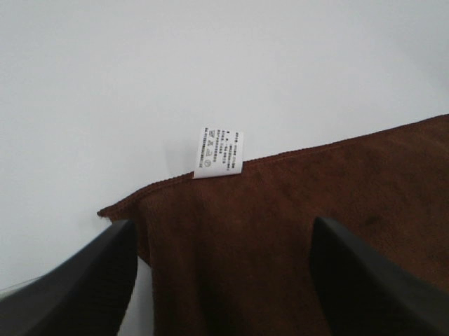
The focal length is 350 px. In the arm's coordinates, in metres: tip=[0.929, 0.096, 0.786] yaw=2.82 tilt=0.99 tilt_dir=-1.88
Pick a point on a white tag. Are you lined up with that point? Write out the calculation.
White tag: at (220, 148)
Where the gripper would land if it went straight down: (220, 286)
Gap right in the picture ≈ -0.001 m
Gap up in the picture ≈ 0.072 m
Picture right, in the arm's axes = (cos(yaw), sin(yaw)) = (cos(2.82), sin(2.82)) = (-0.949, 0.316)
Picture up, in the arm's axes = (-sin(yaw), cos(yaw)) = (-0.316, -0.949)
Move = gap right * picture right + gap up * picture up = -0.001 * (-0.949, 0.316) + 0.072 * (-0.316, -0.949) = (-0.022, -0.069) m
Target = tip + move = (0.929, 0.096) + (-0.022, -0.069) = (0.907, 0.027) m
Length of the move = sqrt((-0.022)^2 + (-0.069)^2) = 0.072 m
Lined up (within 0.02 m)? 0.072 >= 0.02, so no
